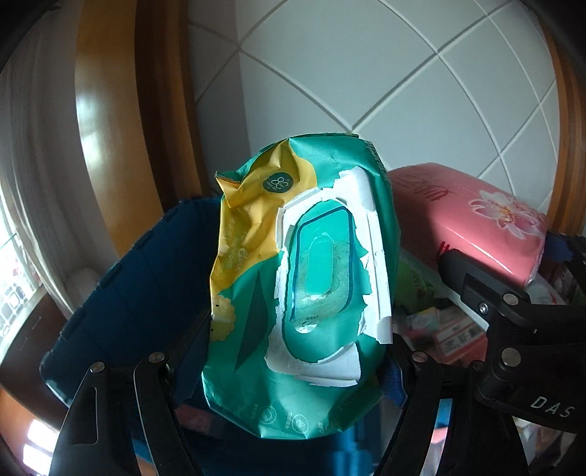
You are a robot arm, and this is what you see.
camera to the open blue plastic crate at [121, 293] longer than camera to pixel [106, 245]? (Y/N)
N.
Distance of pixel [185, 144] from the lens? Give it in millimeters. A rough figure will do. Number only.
510
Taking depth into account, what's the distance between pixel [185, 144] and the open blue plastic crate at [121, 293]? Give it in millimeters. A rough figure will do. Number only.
410
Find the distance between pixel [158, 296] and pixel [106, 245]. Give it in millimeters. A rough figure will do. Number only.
844
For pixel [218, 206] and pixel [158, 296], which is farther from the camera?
pixel [218, 206]
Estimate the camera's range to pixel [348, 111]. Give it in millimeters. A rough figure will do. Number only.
534
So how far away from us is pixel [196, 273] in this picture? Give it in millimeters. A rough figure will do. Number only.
588
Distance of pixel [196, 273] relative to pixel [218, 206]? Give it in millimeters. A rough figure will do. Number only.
194
